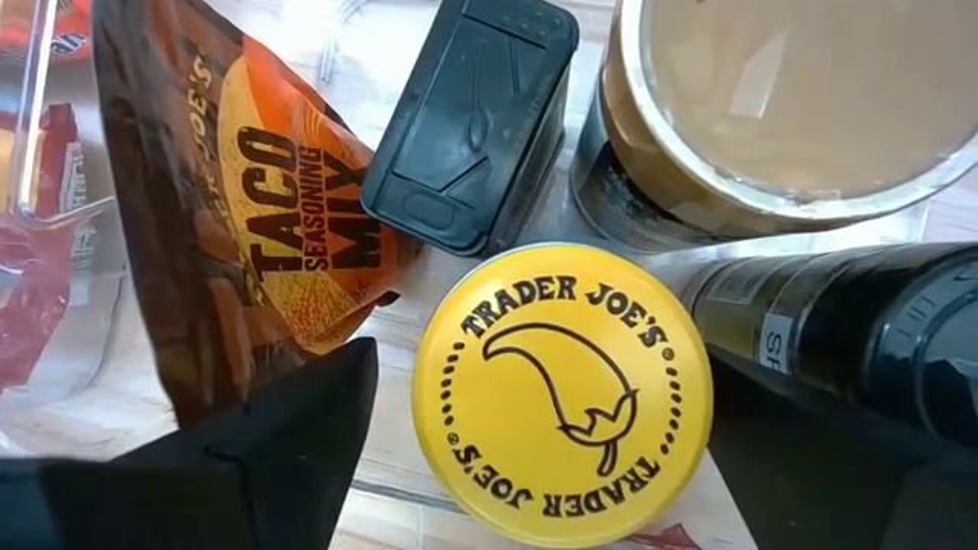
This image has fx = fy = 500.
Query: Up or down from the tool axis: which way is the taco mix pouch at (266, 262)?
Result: up
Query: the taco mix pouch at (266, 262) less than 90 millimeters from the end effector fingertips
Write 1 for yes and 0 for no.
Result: 1
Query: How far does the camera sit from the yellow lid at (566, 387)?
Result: 76 millimeters
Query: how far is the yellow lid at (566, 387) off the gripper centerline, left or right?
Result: right by 1 millimeter
